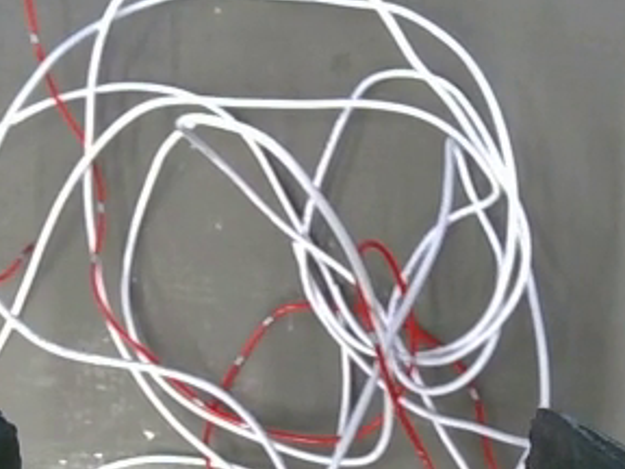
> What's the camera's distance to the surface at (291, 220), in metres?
~0.23 metres
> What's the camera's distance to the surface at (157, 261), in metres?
~0.24 metres
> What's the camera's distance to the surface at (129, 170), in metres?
~0.25 metres
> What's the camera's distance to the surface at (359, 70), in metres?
~0.23 metres
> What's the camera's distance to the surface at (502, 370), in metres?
~0.22 metres
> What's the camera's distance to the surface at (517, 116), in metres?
~0.22 metres
